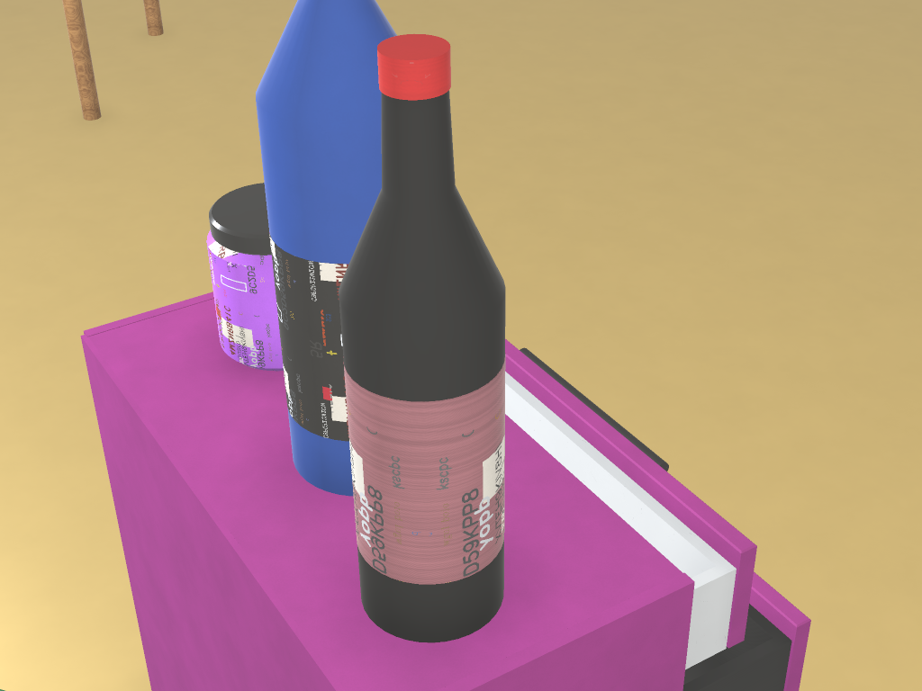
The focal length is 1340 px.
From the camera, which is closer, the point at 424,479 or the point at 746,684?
the point at 424,479

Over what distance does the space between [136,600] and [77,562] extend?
0.773 feet

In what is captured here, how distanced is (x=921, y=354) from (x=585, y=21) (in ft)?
3.814

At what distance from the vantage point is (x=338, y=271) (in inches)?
27.47

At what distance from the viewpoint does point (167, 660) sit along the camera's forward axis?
1017mm

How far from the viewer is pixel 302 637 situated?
27.02 inches

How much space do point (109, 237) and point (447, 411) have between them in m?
1.298

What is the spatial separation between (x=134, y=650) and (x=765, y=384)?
2.418 feet

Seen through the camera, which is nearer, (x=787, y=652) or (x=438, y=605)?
(x=438, y=605)

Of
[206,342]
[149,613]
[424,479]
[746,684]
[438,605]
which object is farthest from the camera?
[149,613]

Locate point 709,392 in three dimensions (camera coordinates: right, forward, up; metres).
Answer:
(0.274, 1.484, -0.052)

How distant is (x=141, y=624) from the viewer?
1067 mm

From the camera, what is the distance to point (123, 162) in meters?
2.002

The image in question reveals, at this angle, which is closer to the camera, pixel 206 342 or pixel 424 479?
pixel 424 479

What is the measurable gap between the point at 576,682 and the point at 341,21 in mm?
356

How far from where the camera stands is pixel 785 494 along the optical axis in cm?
133.5

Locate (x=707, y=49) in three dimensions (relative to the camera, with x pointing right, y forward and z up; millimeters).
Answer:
(431, 2355, 518)

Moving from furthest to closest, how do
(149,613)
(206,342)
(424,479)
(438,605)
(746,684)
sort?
(149,613), (206,342), (746,684), (438,605), (424,479)

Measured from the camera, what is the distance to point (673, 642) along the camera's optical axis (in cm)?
73.3

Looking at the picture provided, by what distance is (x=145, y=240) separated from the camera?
1.796m

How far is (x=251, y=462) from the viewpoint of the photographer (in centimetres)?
80.8

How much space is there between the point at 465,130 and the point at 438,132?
5.071ft

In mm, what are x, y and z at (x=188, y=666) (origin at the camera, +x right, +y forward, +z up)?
(-193, 954, -228)
